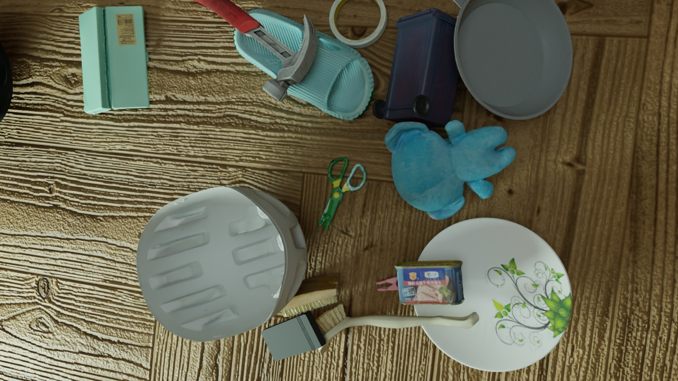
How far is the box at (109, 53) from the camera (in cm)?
88.3
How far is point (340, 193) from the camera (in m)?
0.801
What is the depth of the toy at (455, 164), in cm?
72.4
